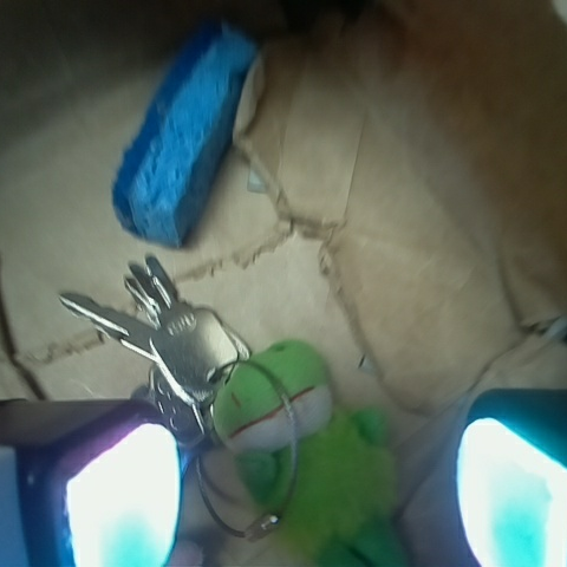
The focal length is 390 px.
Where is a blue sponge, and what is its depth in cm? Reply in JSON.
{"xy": [178, 136], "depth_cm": 11.6}
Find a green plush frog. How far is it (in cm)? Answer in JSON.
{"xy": [302, 456], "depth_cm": 10.5}
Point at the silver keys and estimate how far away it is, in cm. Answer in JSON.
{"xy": [173, 337], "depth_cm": 12.9}
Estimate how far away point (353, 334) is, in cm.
14.1
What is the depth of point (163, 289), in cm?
13.3
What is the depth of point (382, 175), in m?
0.150
